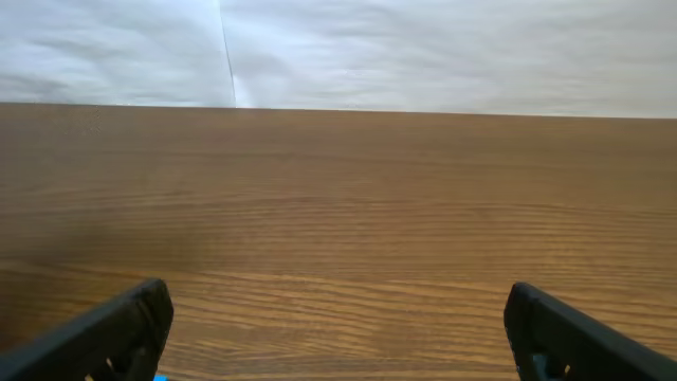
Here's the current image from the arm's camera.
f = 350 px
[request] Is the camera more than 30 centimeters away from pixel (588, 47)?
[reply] Yes.
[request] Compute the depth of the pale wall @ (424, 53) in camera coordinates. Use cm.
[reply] Depth: 55.7 centimeters.
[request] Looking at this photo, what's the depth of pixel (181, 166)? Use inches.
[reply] It's 18.7 inches away.
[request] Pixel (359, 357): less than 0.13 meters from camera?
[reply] No.
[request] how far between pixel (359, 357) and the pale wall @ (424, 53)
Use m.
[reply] My estimate is 0.476 meters.
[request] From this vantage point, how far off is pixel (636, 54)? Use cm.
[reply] About 53.1 centimeters.
